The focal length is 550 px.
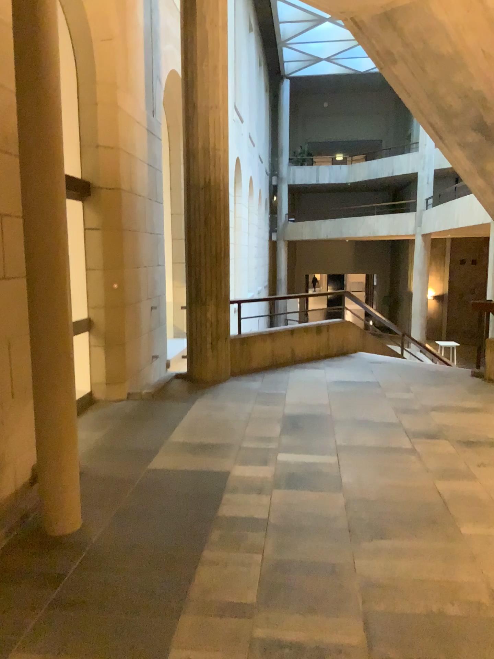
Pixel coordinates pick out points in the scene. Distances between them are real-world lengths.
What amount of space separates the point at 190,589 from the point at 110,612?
14.2 inches

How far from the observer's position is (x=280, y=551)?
281 centimetres

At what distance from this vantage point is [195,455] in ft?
13.5

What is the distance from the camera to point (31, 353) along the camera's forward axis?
3.00 m

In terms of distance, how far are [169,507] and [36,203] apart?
1.89 metres

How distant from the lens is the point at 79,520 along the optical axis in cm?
308

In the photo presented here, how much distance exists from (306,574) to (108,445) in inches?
87.0

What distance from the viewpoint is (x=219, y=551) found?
2.80 metres

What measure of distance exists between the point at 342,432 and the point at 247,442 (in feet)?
2.78

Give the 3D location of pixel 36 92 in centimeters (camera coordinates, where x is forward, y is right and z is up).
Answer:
(277, -106, 116)

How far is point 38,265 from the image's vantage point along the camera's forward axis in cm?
288

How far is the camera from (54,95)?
8.98ft

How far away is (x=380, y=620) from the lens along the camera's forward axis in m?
2.29

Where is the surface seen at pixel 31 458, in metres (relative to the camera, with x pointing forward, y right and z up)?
(3.61, -1.41, -0.89)

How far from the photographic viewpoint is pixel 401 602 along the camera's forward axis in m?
2.41

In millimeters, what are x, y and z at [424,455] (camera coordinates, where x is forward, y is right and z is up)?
(4121, 1339, -1000)

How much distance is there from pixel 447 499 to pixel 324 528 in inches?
35.0
